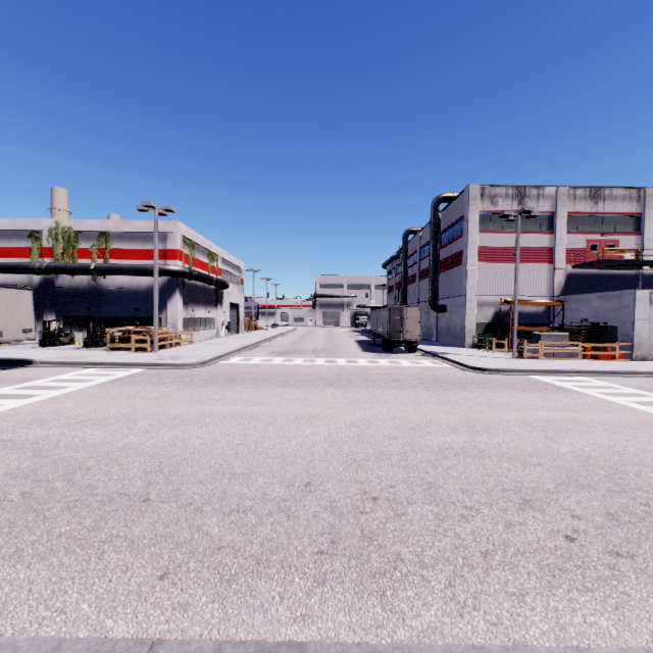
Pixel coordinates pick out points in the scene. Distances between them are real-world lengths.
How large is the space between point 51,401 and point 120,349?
13452 mm

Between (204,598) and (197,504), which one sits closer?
(204,598)

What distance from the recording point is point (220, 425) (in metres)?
8.66

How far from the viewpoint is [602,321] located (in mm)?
24812

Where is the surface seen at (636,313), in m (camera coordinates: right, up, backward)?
(20.90, 0.86, -22.03)

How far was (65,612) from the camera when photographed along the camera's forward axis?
3.20 m

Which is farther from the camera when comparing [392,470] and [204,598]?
[392,470]

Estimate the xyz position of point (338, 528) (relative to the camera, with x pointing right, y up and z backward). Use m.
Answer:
(0.16, -2.81, -4.55)

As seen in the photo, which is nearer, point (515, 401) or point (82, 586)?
point (82, 586)

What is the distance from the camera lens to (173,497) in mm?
5250

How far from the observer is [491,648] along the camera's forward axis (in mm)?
2852

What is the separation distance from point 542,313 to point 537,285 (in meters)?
2.69

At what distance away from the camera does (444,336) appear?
118 feet

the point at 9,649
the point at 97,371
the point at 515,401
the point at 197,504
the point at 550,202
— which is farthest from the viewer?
the point at 550,202

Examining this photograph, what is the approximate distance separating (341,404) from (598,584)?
25.5 ft

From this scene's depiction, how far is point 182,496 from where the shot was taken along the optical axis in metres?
5.28

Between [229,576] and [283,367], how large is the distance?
15.0 m

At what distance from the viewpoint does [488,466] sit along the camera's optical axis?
6.53 meters

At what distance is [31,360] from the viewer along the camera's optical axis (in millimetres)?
17859

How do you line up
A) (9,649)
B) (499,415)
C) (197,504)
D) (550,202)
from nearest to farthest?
(9,649) → (197,504) → (499,415) → (550,202)

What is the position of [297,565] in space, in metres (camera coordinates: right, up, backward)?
(-0.34, -2.82, -3.85)

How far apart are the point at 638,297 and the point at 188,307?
35.8m

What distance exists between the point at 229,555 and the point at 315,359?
1836cm
